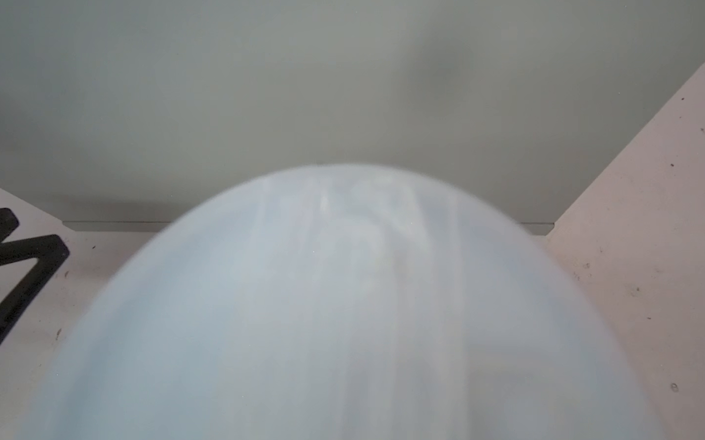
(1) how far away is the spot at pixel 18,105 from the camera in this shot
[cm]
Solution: 20.6 centimetres
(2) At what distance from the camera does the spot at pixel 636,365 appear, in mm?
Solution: 275 millimetres
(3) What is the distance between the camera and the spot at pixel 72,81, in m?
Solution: 0.185 metres
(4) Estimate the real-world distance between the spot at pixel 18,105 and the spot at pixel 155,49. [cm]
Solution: 12.5 centimetres
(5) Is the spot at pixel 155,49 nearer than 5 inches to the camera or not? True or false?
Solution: False
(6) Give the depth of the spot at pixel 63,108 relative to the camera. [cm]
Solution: 20.5 centimetres
